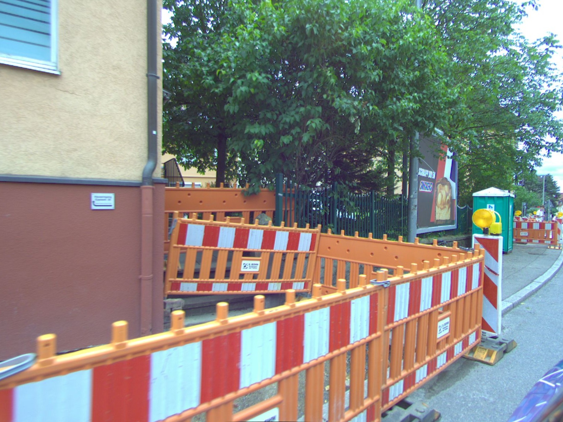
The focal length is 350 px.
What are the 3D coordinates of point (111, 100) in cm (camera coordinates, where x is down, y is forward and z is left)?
(-108, 349, 174)

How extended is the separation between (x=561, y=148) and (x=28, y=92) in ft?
46.1

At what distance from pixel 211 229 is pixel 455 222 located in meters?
9.80

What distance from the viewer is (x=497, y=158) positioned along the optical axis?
1328cm

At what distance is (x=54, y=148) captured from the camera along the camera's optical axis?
3242mm

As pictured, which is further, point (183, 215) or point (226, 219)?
point (226, 219)

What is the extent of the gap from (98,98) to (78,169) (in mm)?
715

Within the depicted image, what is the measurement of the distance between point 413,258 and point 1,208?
7703 millimetres

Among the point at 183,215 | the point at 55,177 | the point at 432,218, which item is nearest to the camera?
the point at 55,177

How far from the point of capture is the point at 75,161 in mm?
3328

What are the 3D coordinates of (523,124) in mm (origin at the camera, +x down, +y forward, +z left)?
(-2709, 11575, -7847)

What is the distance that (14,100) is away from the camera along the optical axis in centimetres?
307

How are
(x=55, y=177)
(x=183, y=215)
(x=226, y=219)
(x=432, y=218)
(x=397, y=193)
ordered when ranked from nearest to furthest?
(x=55, y=177) → (x=183, y=215) → (x=226, y=219) → (x=397, y=193) → (x=432, y=218)

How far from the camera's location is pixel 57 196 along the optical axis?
3.17 meters

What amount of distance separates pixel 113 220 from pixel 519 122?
14222 millimetres

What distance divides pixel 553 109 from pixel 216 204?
13398mm

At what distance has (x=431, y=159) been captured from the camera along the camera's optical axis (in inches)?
388

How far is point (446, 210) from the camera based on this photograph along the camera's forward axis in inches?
429

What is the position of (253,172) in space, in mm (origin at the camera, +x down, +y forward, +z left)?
(-573, 5386, 436)

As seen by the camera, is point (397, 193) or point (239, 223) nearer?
point (239, 223)

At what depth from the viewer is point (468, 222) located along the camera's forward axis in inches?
519

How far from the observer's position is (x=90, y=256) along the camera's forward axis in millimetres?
3359
